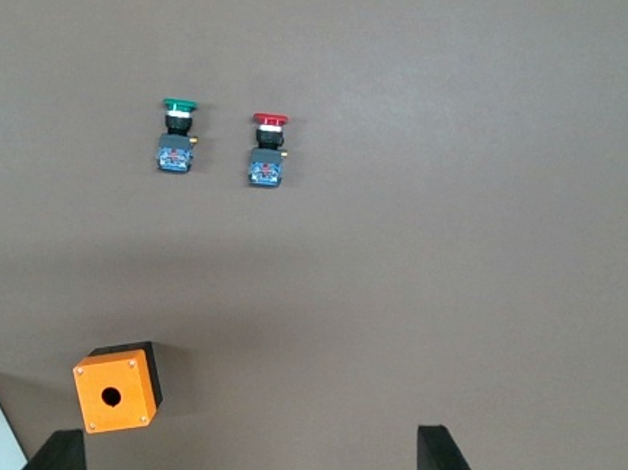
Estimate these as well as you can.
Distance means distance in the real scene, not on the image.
A straight line from the spot at pixel [212, 267] to the spot at pixel [602, 125] would be 47.0 centimetres long.
The estimated depth of the spot at pixel [26, 367] from the camera is 66.6 centimetres.
The distance between the lens and the spot at pixel [399, 339] is 67.2 centimetres.
From where the picture was taken, the spot at pixel [212, 267] is about 65.5 centimetres away.
The spot at pixel [303, 427] lies at a distance from the spot at pixel [343, 3] of about 49.4 centimetres.
